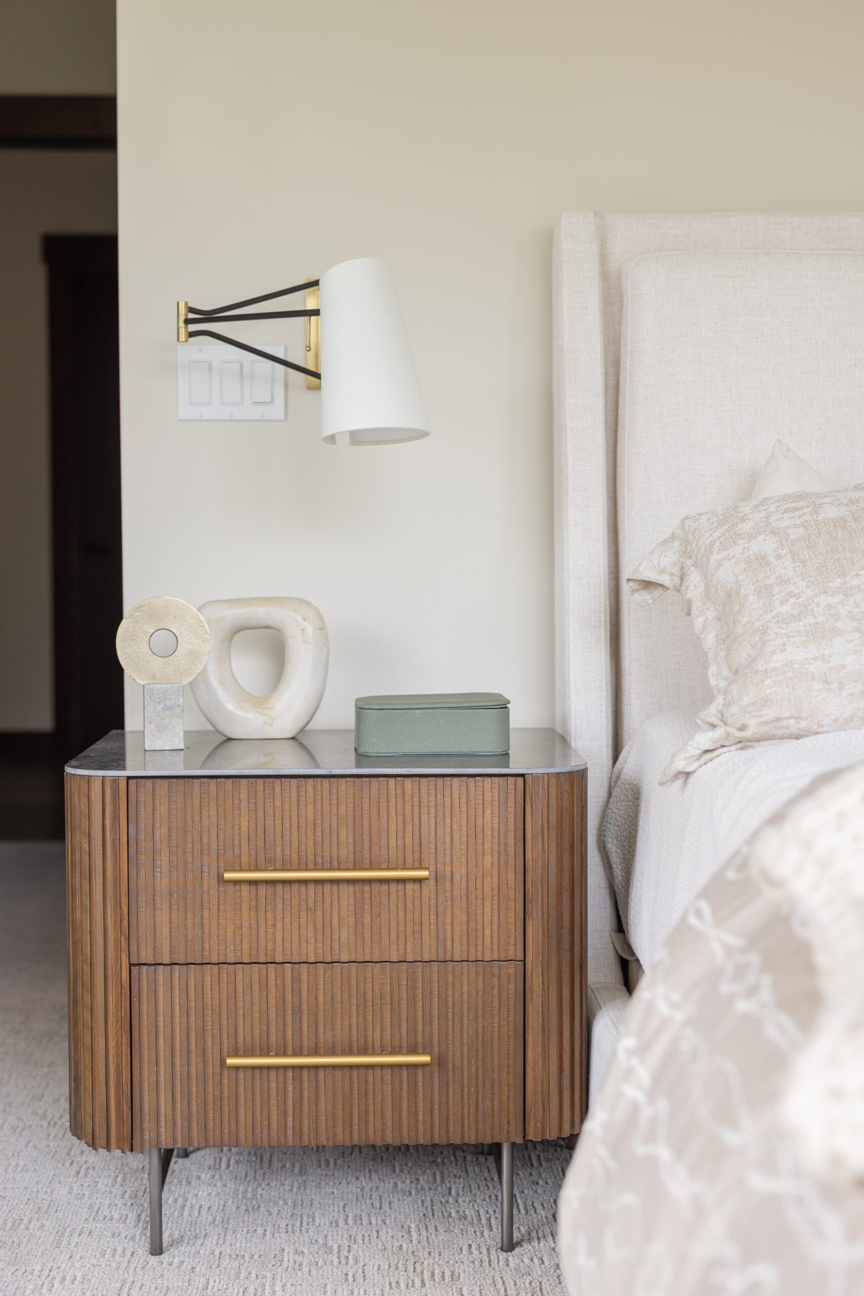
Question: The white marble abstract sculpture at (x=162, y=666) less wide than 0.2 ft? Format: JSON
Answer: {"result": false}

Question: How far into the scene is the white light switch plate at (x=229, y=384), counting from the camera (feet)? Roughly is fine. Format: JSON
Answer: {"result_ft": 8}

